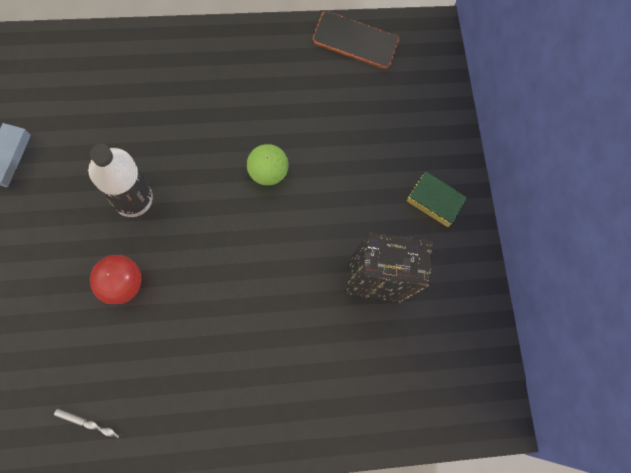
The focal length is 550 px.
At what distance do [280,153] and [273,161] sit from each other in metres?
0.02

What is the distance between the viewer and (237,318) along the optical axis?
3.047 ft

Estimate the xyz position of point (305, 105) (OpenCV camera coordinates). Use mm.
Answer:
(-20, -247, 1041)

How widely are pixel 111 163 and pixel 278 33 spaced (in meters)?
0.46

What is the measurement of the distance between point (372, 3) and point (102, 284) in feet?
4.68

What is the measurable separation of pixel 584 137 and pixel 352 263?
397 mm

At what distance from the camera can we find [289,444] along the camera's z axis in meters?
0.89

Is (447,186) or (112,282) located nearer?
(112,282)

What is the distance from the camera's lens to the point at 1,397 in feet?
2.83

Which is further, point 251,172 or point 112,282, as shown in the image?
point 251,172

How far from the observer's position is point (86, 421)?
33.87 inches

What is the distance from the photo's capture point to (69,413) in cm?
85.9

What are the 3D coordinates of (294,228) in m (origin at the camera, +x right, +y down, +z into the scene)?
(-0.038, -0.015, 0.978)

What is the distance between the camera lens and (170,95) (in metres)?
1.02

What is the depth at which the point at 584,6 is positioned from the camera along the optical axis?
0.72m

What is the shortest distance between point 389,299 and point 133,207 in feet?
1.51

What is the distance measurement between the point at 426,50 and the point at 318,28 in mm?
217

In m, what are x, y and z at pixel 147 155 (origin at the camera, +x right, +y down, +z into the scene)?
(-0.304, -0.147, 0.988)

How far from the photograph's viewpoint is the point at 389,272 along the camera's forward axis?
798mm

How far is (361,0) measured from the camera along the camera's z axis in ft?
6.11
